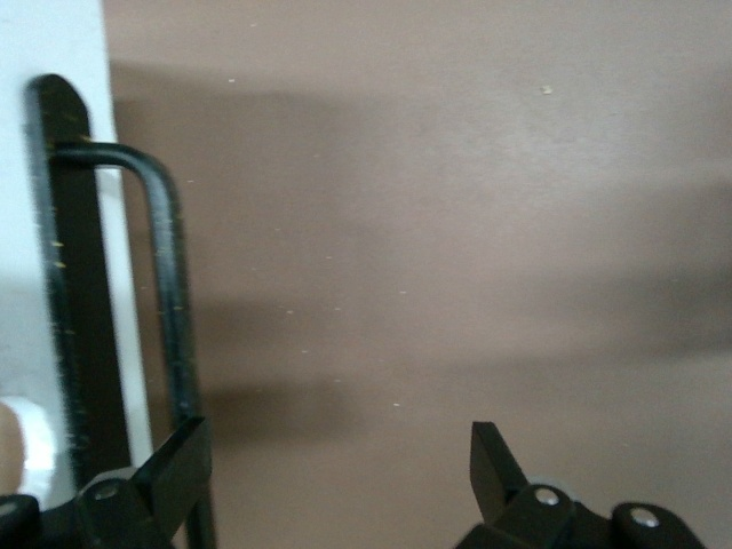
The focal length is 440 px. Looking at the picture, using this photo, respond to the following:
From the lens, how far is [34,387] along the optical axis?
0.440 ft

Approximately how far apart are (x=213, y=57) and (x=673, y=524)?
1.038 ft

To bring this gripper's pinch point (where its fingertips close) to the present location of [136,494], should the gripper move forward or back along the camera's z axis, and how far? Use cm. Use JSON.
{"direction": "back", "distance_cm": 5.8}

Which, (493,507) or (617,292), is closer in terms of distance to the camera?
(493,507)

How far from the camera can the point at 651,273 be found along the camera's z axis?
0.313 meters

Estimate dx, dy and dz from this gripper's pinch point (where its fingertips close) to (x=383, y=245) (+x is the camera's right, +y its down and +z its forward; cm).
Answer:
(2.0, -8.5, 13.7)

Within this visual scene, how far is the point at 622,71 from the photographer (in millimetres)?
296

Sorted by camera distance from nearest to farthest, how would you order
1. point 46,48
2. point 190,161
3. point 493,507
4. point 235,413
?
point 493,507
point 46,48
point 190,161
point 235,413

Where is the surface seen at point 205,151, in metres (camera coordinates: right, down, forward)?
(-0.107, -0.083, 0.288)

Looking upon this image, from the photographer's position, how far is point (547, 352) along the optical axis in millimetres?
316

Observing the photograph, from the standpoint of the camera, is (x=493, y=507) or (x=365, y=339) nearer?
(x=493, y=507)

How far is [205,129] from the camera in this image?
28.6 centimetres

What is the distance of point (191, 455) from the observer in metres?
0.136

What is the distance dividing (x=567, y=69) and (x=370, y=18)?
0.136 metres

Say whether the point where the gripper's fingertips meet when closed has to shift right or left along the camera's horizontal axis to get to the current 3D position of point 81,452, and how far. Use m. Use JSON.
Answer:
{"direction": "left", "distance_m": 0.081}

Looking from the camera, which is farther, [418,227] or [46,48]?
[418,227]

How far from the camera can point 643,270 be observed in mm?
313

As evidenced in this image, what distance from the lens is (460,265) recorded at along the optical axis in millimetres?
306

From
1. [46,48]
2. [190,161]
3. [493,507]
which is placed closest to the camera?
[493,507]

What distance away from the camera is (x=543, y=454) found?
32.5 centimetres

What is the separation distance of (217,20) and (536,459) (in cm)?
37.3

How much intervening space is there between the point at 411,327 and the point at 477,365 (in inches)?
2.18

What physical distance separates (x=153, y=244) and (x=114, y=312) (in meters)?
0.042

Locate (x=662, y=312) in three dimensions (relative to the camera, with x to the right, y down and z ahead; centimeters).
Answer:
(21.2, 2.4, 31.7)

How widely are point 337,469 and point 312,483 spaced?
0.068 feet

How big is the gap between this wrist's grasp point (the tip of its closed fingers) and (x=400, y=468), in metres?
0.176

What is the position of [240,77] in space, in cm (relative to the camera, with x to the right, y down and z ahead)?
(-8.3, -13.0, 28.4)
